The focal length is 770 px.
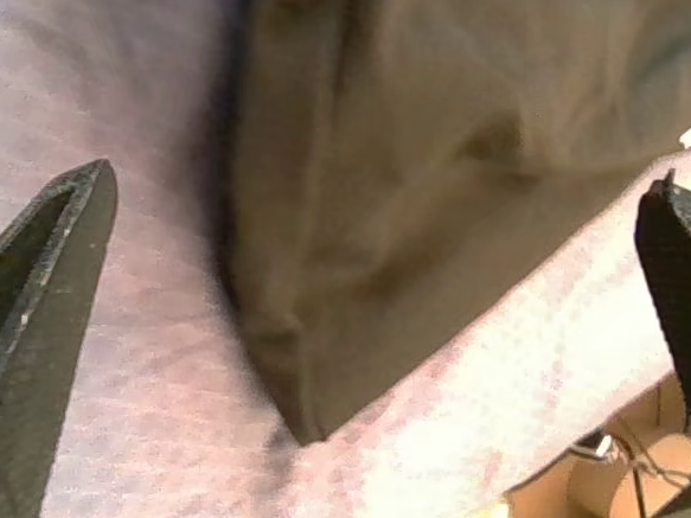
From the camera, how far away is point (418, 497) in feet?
0.939

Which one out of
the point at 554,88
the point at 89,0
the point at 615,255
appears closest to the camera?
the point at 89,0

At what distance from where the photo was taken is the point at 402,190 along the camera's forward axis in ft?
0.672

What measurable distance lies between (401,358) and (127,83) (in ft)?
0.347

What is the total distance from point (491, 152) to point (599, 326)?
146mm

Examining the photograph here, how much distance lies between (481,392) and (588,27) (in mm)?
135

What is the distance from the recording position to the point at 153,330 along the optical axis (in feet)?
0.616

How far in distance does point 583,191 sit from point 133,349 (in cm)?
15.6

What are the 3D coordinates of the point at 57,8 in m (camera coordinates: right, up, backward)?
(-0.060, 0.052, -0.155)

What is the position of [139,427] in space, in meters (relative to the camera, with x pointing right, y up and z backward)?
(-0.052, -0.042, -0.192)

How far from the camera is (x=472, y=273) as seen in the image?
0.756 feet

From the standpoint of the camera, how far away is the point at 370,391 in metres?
0.216

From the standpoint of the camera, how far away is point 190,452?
0.206 meters

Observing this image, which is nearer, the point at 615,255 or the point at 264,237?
the point at 264,237

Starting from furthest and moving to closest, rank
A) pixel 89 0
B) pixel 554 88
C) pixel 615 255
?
1. pixel 615 255
2. pixel 554 88
3. pixel 89 0

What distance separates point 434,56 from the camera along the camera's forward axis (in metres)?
0.194

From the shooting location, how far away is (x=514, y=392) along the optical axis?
0.307m

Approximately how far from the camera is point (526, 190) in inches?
9.53

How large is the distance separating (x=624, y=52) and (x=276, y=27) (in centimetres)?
13.9

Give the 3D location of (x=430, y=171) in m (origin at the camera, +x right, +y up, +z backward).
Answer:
(0.023, 0.024, -0.210)

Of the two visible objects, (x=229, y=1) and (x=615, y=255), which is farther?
(x=615, y=255)

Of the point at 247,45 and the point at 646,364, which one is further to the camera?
the point at 646,364

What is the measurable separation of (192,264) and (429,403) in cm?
11.4
